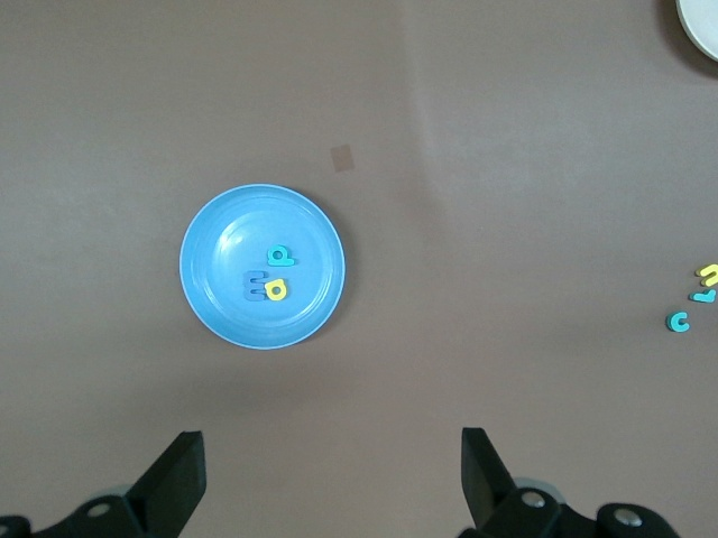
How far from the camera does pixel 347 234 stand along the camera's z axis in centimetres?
53.6

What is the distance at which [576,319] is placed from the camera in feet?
1.78

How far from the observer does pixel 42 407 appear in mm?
567

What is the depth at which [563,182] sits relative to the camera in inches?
20.64

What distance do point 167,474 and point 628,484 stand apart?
63.6 cm

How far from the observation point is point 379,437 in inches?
22.14

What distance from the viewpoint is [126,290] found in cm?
54.8

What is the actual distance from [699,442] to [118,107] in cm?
84.3

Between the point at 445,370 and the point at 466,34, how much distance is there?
0.41 meters

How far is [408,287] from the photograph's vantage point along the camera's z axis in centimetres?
54.1

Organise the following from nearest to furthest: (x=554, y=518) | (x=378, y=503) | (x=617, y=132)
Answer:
(x=554, y=518) → (x=617, y=132) → (x=378, y=503)

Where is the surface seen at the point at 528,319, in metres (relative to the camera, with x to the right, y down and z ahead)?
(0.208, 0.058, 0.543)

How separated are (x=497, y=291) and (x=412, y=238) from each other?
12.6cm

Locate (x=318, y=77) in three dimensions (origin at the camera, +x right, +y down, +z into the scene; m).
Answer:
(-0.053, -0.234, 0.516)

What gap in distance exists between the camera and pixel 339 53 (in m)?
0.51

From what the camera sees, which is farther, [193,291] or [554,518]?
[193,291]

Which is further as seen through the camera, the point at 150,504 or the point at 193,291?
the point at 193,291

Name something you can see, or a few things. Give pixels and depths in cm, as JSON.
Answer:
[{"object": "blue plate", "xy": [219, 286], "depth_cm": 53.7}]
